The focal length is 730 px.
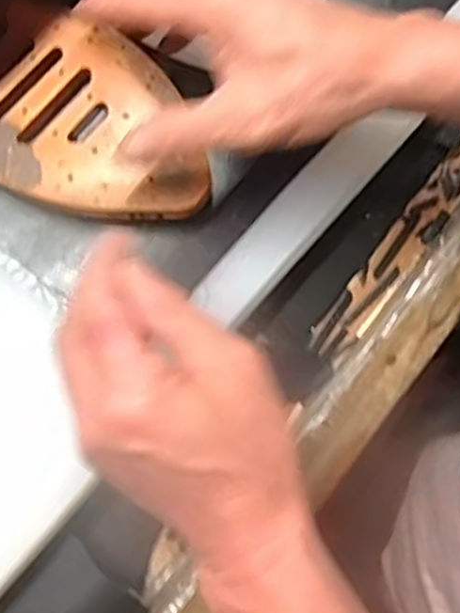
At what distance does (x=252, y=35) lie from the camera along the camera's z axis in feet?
1.010

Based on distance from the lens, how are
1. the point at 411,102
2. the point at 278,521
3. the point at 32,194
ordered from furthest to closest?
the point at 32,194
the point at 411,102
the point at 278,521

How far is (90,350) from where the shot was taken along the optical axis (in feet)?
0.925

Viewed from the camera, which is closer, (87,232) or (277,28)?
(277,28)

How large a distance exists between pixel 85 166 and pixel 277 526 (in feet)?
0.631

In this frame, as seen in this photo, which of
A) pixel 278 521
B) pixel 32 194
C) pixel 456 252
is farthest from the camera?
pixel 456 252

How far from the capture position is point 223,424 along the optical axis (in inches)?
10.96

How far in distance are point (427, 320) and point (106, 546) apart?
8.24 inches

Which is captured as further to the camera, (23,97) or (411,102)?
(23,97)

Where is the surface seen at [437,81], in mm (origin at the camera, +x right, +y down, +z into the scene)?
(89, -97, 312)

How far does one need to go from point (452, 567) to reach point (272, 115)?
0.981 ft

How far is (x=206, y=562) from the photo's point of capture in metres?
0.307

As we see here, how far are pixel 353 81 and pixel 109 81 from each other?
0.132 meters

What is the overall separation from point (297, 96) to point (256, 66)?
0.022 m

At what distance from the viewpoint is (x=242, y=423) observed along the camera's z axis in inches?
11.19

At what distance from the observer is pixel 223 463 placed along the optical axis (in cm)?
27.7

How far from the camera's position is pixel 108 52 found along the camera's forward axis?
0.371 metres

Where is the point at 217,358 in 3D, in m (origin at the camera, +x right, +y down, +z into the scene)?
(-0.005, 0.021, 0.294)

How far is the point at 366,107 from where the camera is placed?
316 mm

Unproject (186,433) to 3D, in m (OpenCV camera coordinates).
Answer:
(-0.016, 0.047, 0.274)

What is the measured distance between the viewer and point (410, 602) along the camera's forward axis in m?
0.521

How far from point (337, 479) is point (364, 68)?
0.684 feet
